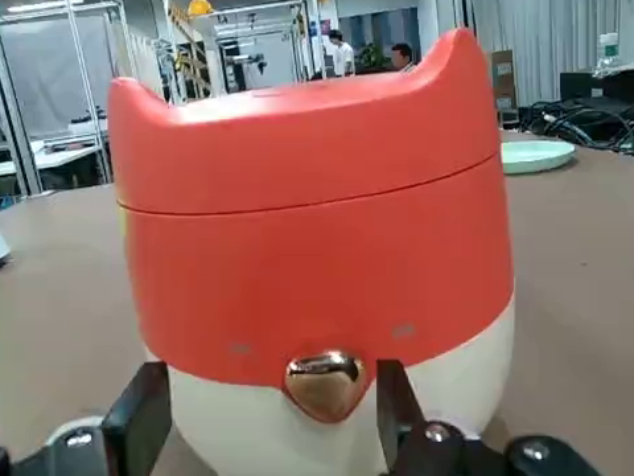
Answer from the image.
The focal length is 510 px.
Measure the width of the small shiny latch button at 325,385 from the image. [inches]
Probably around 1.1 in.

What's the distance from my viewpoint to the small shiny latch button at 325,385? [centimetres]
16.5 cm from the camera.

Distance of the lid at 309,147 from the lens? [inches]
Its depth is about 6.1 in.

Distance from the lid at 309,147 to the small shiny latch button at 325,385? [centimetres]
7.7 cm or so.

